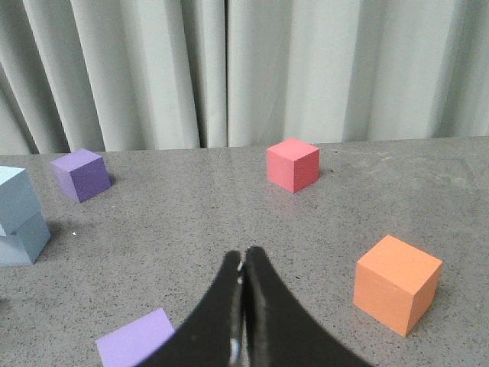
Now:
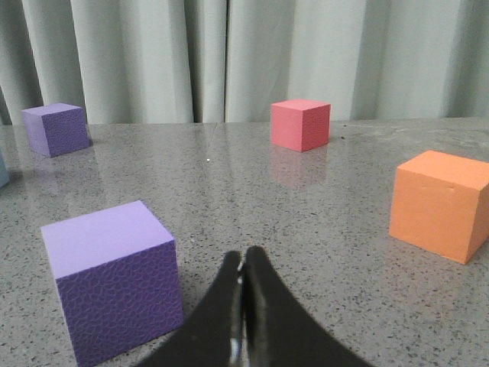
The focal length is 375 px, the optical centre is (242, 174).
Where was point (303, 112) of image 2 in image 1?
[295, 162]
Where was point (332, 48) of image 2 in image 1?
[325, 79]
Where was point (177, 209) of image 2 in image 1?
[189, 271]
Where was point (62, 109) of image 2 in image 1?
[85, 160]
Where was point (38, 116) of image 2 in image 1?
[67, 172]
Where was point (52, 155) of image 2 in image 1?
[81, 201]
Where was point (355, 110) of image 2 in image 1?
[347, 131]
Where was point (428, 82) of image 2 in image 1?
[415, 106]
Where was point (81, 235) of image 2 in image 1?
[124, 350]
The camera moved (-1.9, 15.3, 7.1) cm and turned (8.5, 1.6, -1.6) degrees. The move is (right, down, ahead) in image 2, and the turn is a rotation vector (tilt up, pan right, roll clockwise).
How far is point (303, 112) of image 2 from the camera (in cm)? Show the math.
Match in image 1: (295, 162)
Lens distortion: small
Corrected for the turn = (295, 162) rotated by (-8.5, -1.6, 1.6) degrees = (284, 219)
Parallax in y = 219 - 112 = 107 px
Pixels from centre = 219 - 174 = 45 px
Depth = (focal length * move down - pixels from centre * move ahead) / parallax = (375 * 15.3 - 45 * 7.1) / 107 = (5737.5 - 319.5) / 107 = 5418 / 107 = 50.6 cm
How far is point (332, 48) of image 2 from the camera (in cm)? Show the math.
Match in image 1: (325, 79)
Lens distortion: small
Corrected for the turn = (325, 79) rotated by (-8.5, -1.6, 1.6) degrees = (314, 139)
Parallax in y = 139 - 48 = 91 px
Pixels from centre = 139 - 174 = -35 px
Depth = (focal length * move down - pixels from centre * move ahead) / parallax = (375 * 15.3 - (-35) * 7.1) / 91 = (5737.5 - (-248.5)) / 91 = 5986 / 91 = 65.8 cm
